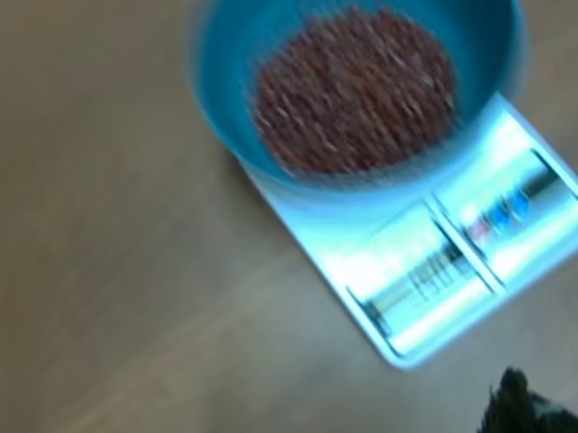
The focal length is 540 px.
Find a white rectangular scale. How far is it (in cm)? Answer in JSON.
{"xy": [427, 247], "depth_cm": 32.2}
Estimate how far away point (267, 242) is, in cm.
36.7
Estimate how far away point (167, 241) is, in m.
0.384
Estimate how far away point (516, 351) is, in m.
0.313
